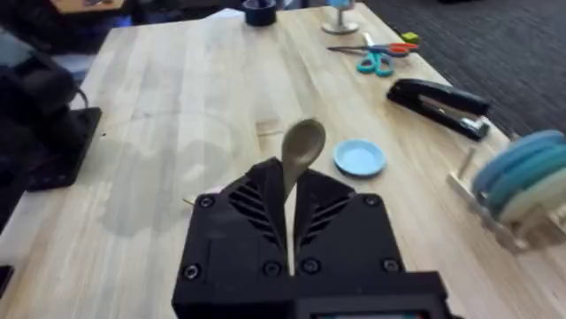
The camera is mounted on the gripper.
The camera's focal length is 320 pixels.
### How much is the width of the light blue dish?
Roughly 7.9 cm.

